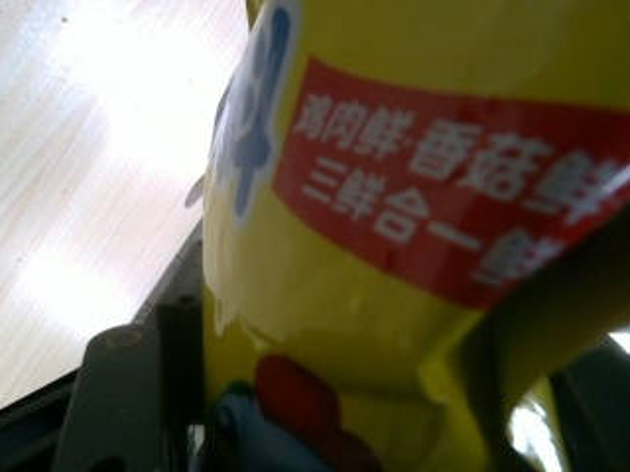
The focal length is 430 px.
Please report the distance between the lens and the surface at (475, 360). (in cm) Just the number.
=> 5
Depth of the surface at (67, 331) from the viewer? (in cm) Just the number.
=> 42
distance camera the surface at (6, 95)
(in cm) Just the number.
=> 18
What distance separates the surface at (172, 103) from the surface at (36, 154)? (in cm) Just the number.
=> 13
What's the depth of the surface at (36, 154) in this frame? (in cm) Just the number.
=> 22
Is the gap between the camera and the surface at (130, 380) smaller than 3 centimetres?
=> no
